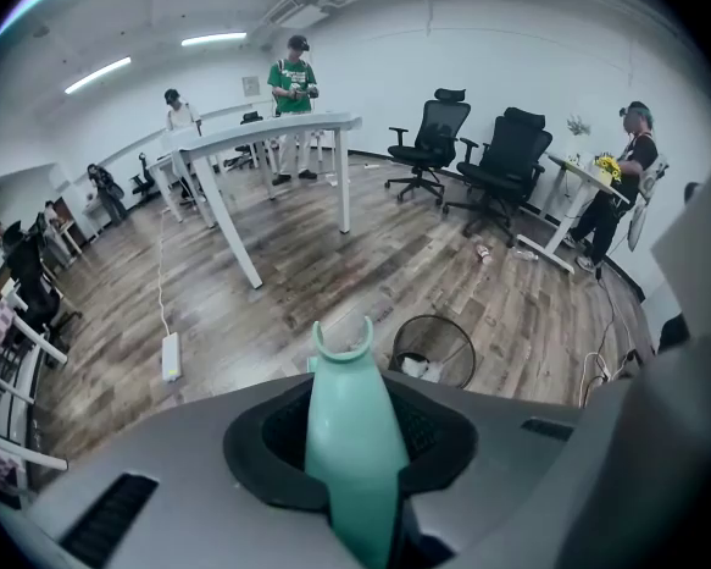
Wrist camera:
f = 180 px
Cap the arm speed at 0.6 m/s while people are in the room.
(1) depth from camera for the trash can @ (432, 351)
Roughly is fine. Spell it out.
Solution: Seven hundred twenty-eight millimetres.
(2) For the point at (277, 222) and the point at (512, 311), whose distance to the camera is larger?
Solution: The point at (277, 222).
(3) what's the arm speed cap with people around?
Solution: 0.6 m/s
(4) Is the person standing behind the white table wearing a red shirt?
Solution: No, their shirt is green.
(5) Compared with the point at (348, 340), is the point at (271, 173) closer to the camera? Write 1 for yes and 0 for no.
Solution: 0
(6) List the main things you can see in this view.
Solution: White tables, black office chairs, people, a mesh bin, a power strip, yellow flowers, a green gripper part
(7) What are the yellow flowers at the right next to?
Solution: The person in black at the small white table
